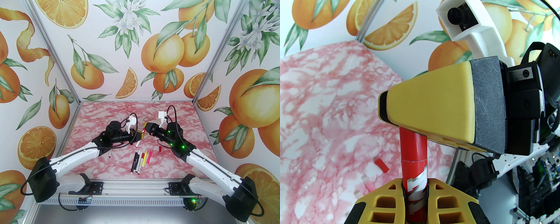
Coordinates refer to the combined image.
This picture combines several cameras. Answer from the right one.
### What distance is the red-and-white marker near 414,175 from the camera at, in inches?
2.9

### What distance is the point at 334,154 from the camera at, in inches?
11.3

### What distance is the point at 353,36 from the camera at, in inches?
25.0

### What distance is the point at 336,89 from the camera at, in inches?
15.8

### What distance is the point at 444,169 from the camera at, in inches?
18.0

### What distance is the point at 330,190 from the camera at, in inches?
9.0

